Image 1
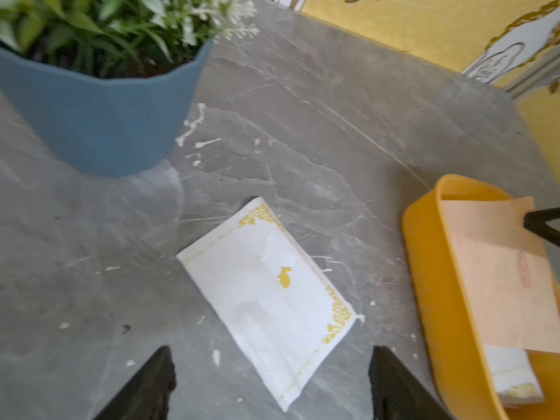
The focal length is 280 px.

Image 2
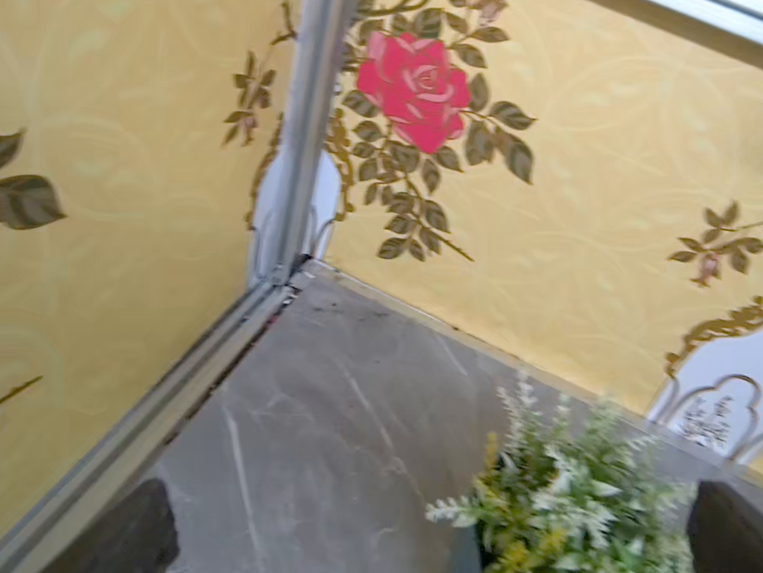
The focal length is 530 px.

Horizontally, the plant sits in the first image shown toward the left.
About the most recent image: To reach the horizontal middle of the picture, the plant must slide left.
